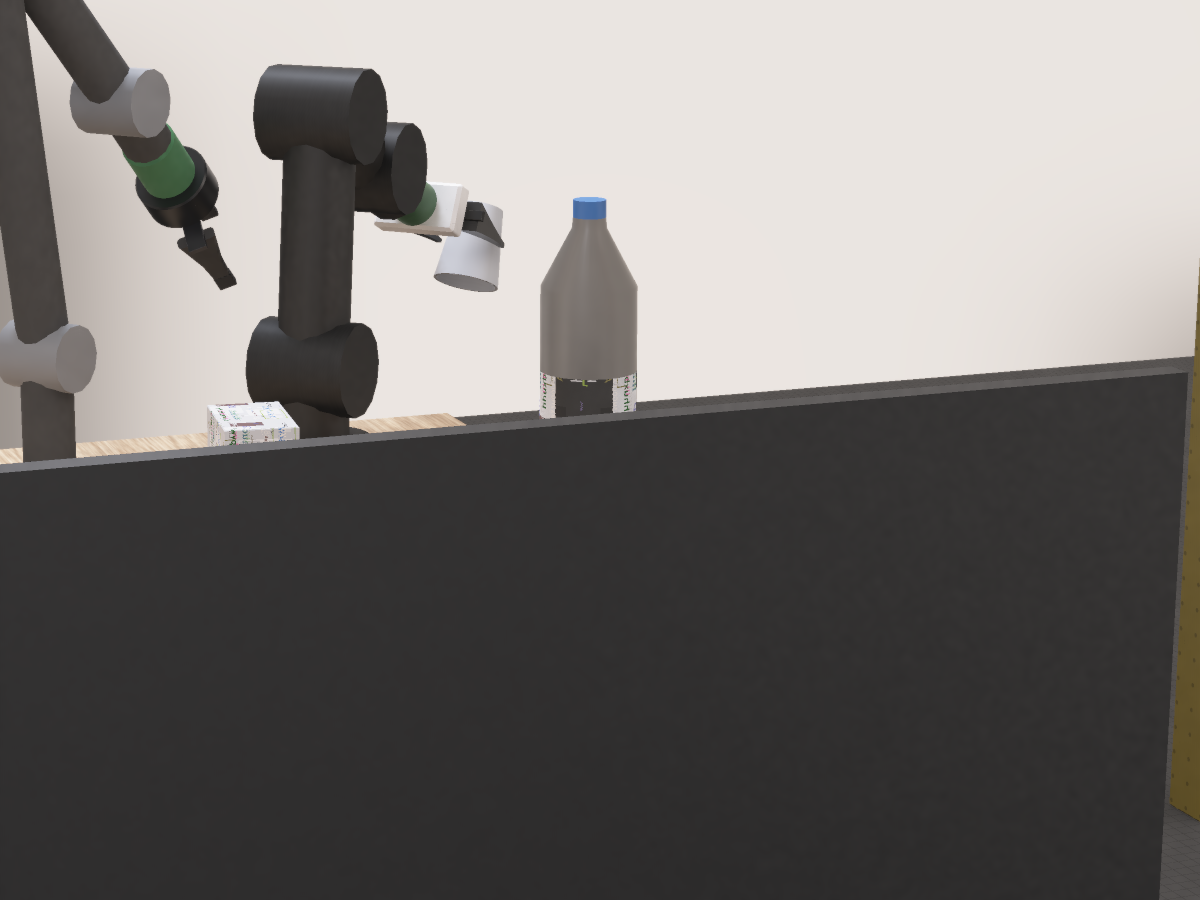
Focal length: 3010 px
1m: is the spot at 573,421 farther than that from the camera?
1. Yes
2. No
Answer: 1
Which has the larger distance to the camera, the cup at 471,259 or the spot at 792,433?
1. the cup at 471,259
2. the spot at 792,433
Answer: 1
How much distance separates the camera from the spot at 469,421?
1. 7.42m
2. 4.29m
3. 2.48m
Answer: 1
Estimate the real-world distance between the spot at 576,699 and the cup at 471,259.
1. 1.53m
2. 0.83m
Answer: 1
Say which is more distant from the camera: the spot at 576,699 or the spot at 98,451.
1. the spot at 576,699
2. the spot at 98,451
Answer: 2
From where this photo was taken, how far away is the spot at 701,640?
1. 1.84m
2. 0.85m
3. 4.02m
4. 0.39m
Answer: 1
